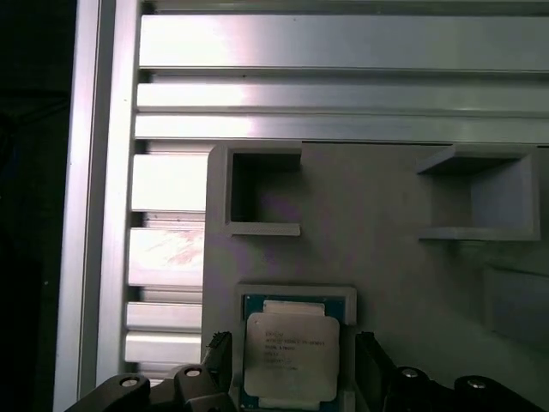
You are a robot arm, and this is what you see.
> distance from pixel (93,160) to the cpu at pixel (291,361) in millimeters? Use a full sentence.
From pixel (93,160) to the cpu at pixel (291,361) it is 148 mm.
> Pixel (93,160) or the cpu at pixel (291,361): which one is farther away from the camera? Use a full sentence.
In this photo, of pixel (93,160) and the cpu at pixel (291,361), the more distant one is pixel (93,160).
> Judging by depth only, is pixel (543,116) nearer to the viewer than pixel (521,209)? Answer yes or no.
no
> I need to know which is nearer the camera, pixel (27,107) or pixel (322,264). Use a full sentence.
Of pixel (27,107) and pixel (322,264), the camera is closer to pixel (322,264).
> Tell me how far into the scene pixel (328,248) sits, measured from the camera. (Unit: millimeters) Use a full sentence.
The distance from the camera to pixel (328,248) is 173 mm.
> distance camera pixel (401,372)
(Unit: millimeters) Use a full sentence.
Pixel (401,372) has a depth from the camera of 111 mm.
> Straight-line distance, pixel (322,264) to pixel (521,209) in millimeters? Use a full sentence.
The direct distance between pixel (322,264) and pixel (521,209) works out to 88 mm.
